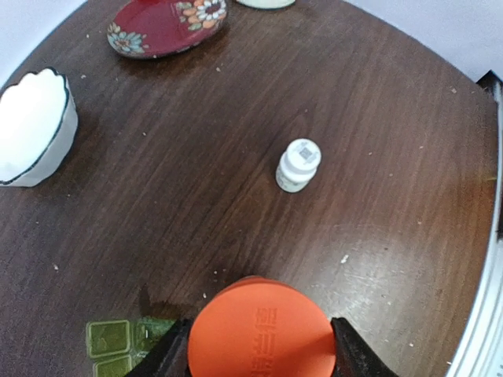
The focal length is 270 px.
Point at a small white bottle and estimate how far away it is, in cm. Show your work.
Location: (301, 159)
Edges: (281, 157), (315, 174)
Apparent size = √((315 - 281)² + (174 - 157)²) = 38 px
True size ≈ 2.9 cm
Distance from the camera = focal length × true size / apparent size = 270 × 2.9 / 38 = 20.6 cm
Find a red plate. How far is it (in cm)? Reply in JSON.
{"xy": [149, 29], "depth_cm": 27.3}
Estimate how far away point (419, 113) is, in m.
0.275
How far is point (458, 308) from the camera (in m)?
0.215
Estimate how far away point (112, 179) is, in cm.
22.6
